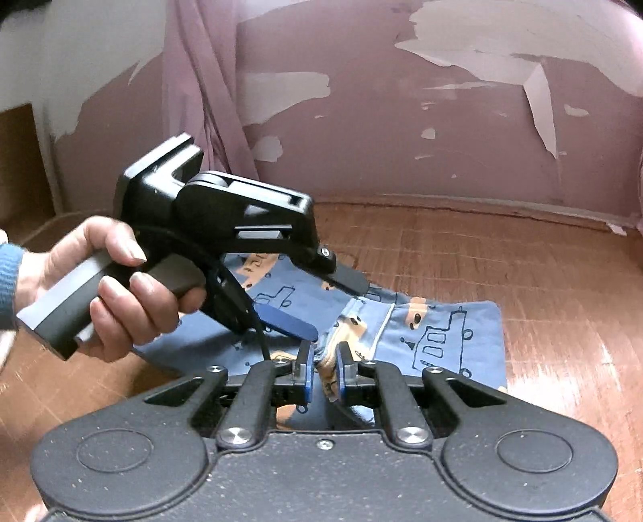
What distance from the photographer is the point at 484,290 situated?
0.306 meters

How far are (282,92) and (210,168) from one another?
0.222 m

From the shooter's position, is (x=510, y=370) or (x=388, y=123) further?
(x=388, y=123)

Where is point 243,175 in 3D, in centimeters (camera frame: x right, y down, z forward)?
(-18.5, -22.6, 62.0)

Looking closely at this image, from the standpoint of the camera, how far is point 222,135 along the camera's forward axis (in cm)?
55.8

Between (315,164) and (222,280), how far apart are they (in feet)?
1.532

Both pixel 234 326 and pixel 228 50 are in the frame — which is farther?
pixel 228 50

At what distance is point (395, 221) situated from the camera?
1.558 ft

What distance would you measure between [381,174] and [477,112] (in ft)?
0.795

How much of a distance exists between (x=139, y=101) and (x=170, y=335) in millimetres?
741

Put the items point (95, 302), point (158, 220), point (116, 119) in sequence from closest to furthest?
point (95, 302)
point (158, 220)
point (116, 119)

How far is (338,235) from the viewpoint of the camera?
0.445m

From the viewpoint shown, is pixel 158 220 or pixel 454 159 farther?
pixel 454 159

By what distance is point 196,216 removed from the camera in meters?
0.167

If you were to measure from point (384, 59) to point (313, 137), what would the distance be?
227mm

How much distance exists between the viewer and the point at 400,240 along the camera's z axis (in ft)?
1.373

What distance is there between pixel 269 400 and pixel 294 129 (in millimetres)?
622

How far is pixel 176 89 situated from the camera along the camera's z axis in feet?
1.588

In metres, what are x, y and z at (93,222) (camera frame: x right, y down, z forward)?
(-0.149, -0.035, 0.147)

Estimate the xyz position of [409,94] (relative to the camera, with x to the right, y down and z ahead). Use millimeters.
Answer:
(161, -354, 486)

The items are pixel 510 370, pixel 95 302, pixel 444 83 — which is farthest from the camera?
pixel 444 83

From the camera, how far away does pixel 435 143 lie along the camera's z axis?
522 mm

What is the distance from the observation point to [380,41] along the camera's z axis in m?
0.441
